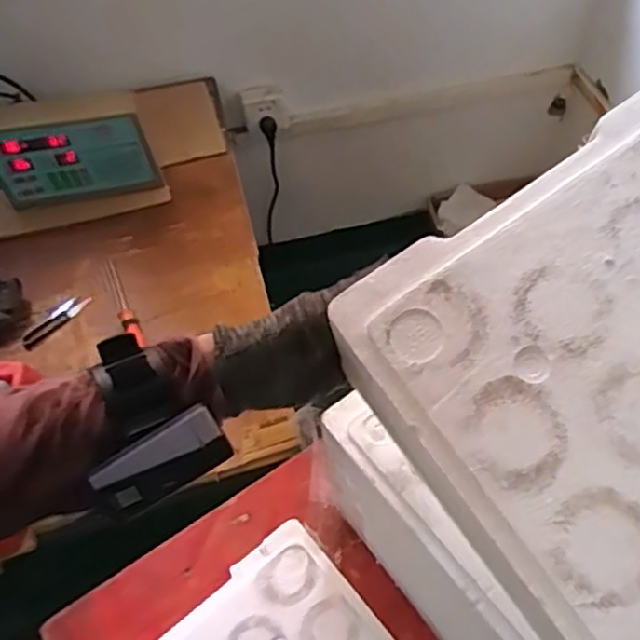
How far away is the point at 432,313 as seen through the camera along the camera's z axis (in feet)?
1.173

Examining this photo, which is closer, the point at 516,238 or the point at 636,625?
the point at 636,625

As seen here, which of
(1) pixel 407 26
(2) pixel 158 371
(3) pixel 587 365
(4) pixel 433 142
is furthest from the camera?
(4) pixel 433 142

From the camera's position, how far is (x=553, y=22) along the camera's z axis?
131.7 centimetres

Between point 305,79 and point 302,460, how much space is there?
85.2cm

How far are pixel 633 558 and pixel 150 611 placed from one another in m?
0.558

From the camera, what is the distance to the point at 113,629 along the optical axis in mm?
721

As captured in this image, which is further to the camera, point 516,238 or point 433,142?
point 433,142

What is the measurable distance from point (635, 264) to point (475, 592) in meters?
0.284

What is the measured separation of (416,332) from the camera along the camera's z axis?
35.5 centimetres

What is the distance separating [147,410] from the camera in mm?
394

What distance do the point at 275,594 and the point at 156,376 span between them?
1.344 ft

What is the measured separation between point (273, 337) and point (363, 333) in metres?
0.071

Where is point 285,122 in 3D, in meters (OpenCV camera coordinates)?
(-0.063, -0.414, 1.381)

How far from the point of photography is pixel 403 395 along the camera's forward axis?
0.349m

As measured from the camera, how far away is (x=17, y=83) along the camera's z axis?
3.893 feet

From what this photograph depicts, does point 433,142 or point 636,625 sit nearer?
point 636,625

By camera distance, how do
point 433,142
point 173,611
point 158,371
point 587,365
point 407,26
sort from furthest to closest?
point 433,142 > point 407,26 > point 173,611 > point 158,371 > point 587,365

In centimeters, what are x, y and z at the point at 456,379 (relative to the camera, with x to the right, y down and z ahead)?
(7.6, 3.2, 34.6)

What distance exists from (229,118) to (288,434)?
0.769 m

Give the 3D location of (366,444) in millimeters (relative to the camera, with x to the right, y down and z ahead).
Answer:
(43, 105, 556)

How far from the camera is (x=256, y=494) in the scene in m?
0.791

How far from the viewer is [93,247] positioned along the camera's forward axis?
107.0 cm
